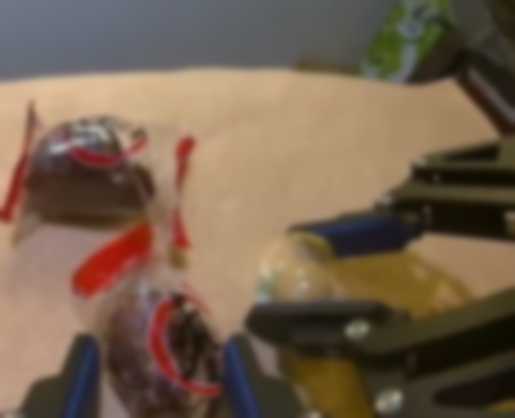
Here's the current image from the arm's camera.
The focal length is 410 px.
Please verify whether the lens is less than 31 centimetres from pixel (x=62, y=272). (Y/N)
Y.
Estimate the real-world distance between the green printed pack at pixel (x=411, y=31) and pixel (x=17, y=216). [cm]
87.1 centimetres.
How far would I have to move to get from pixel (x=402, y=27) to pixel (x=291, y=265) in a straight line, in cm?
81.9 centimetres.
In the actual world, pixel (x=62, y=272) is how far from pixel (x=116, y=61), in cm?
59.7 centimetres.
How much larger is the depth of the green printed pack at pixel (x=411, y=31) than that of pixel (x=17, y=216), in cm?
64.7 centimetres.
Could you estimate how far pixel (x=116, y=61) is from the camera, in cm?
63.4 centimetres.
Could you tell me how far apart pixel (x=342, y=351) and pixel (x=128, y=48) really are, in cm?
64.2 centimetres.
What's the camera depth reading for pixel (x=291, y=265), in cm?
16.5 centimetres.
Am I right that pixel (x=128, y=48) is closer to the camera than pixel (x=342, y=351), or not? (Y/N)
N.
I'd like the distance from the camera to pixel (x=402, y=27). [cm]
79.4 centimetres.
